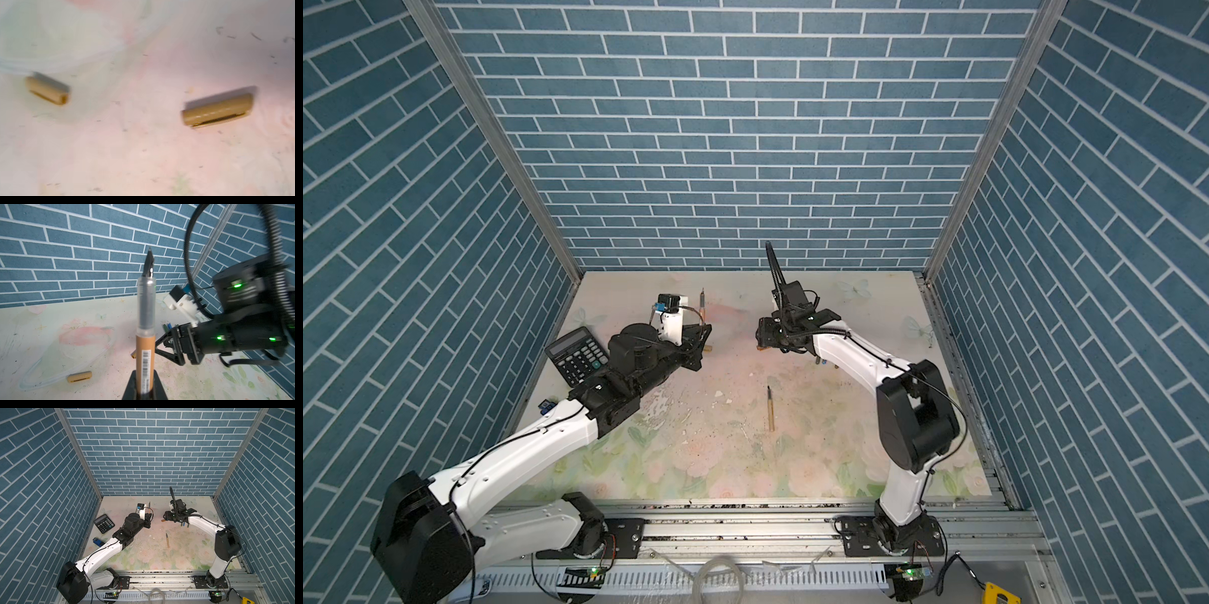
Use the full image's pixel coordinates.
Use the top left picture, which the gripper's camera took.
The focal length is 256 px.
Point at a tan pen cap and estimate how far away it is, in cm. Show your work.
Pixel: (217, 112)
Opposite edges: (183, 121), (253, 103)
Apparent size = √((253 − 183)² + (121 − 103)²) = 72 px
True size ≈ 5.6 cm
Depth = focal length × true size / apparent size = 256 × 5.6 / 72 = 19.9 cm
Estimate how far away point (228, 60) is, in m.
0.22
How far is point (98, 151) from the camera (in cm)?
25.4
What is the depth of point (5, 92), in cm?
31.0
